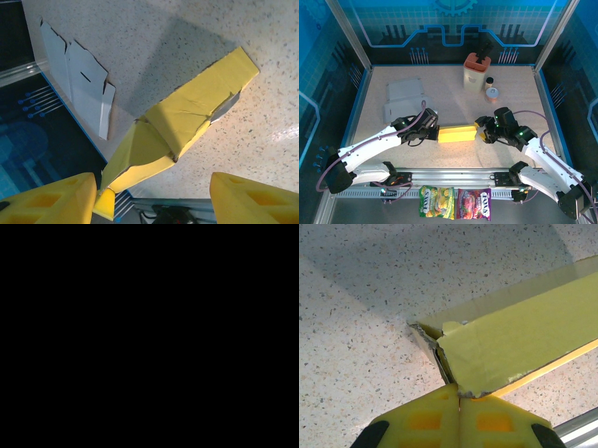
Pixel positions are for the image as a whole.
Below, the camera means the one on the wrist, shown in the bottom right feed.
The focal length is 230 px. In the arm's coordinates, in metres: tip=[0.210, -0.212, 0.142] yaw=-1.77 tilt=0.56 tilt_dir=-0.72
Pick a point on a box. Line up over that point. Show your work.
Box: at (538, 324)
Going straight down, the gripper lands at: (420, 351)
Offset right in the picture ≈ 0.033 m
Offset up in the picture ≈ 0.030 m
Picture right, in the arm's axes = (cos(yaw), sin(yaw)) = (cos(-1.77), sin(-1.77)) = (-0.198, -0.980)
Picture up, in the arm's axes = (-sin(yaw), cos(yaw)) = (0.980, -0.198)
Move = offset right * picture right + offset up * picture up = 0.033 * (-0.198, -0.980) + 0.030 * (0.980, -0.198) = (0.023, -0.038) m
New position = tip + move = (0.210, -0.212) + (0.023, -0.038) = (0.233, -0.250) m
Length of the move = sqrt(0.023^2 + (-0.038)^2) = 0.044 m
Already lined up (within 0.02 m)? 0.044 >= 0.02, so no
